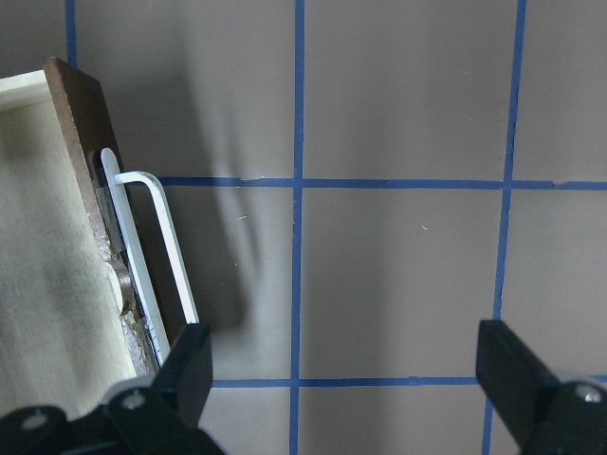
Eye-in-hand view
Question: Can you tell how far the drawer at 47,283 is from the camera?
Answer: 38.2 cm

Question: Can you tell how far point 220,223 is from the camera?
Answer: 49.1 cm

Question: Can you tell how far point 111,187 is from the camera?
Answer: 32.2 cm

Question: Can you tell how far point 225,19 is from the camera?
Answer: 46.1 cm

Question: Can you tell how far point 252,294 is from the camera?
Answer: 50.4 cm

